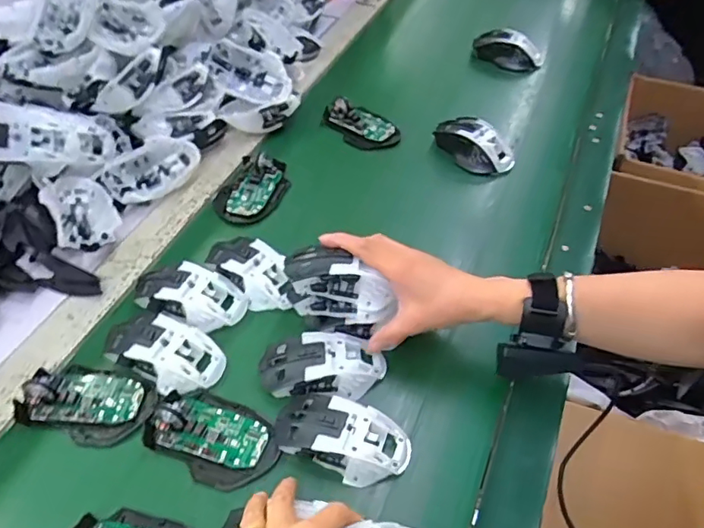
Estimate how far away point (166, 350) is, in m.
0.484
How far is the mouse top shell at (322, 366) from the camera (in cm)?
49.6
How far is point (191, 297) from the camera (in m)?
0.523
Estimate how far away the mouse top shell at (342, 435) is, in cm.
45.2
